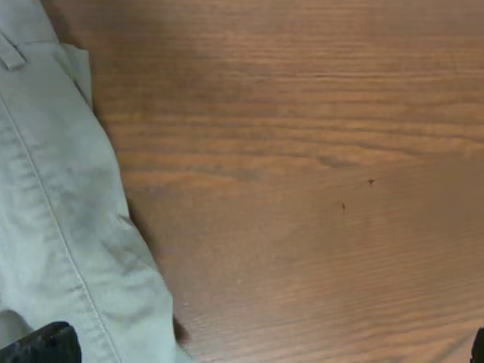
the khaki shorts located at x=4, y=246 horizontal side vs hand ... left
the khaki shorts range from camera ... 24 cm
